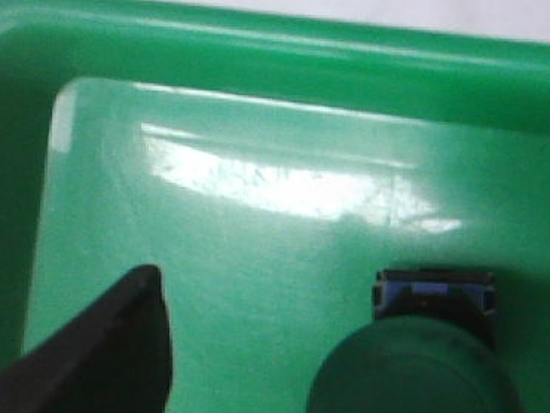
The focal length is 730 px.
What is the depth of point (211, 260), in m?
0.216
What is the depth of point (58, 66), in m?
0.213
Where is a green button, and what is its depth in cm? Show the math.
Position in the image: (415, 404)
Opposite edges: (309, 401), (519, 401)
Size in the image = 519 - 309 = 210 px
True size ~ 3.7 cm
Depth = focal length * true size / size in the image = 730 * 3.7 / 210 = 12.9 cm
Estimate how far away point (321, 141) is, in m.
0.212
